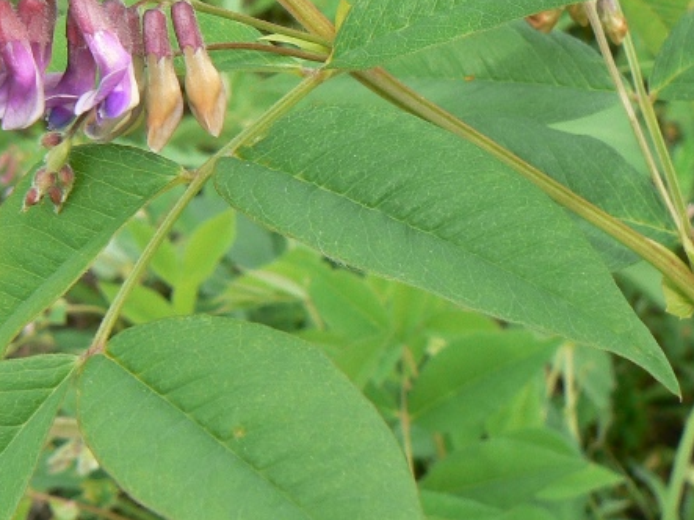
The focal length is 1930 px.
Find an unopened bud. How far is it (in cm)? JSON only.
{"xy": [160, 80], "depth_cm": 19.6}
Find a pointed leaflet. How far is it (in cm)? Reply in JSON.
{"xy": [433, 221], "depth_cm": 18.0}
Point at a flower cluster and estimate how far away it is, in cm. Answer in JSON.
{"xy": [24, 50], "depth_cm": 19.5}
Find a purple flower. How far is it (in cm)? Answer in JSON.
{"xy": [16, 71], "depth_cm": 19.6}
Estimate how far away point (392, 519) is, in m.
0.154
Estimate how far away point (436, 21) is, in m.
0.186
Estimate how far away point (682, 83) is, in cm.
21.6
